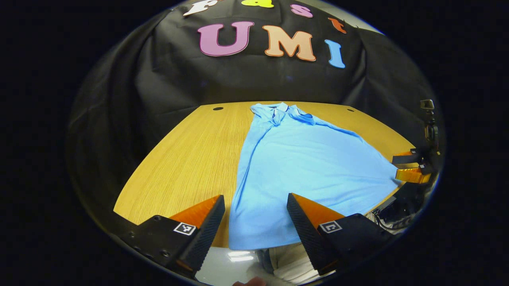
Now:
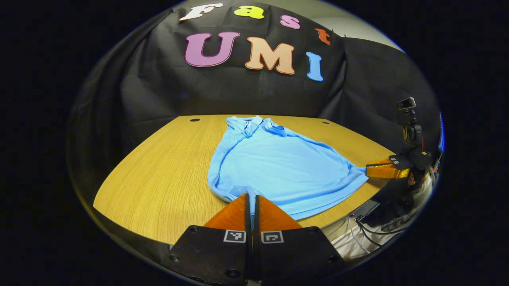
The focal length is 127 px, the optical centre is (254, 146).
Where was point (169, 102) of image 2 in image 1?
[188, 92]
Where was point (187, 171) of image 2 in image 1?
[217, 165]
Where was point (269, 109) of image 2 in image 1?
[292, 96]
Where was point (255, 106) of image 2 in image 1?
[278, 93]
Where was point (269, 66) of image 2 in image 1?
[290, 53]
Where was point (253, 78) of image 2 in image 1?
[274, 65]
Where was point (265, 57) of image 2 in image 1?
[284, 44]
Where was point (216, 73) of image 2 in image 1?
[235, 61]
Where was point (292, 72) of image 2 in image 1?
[313, 59]
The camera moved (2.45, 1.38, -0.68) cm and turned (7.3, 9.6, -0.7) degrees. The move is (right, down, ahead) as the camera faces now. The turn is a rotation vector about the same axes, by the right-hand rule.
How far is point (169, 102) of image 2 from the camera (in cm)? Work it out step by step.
Match in image 1: (188, 92)
Lens distortion: too large to triangulate
Depth by eye ~ 57.9 cm
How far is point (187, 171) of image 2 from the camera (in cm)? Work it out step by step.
Match in image 1: (217, 165)
Lens distortion: too large to triangulate
Depth by eye ~ 23.3 cm
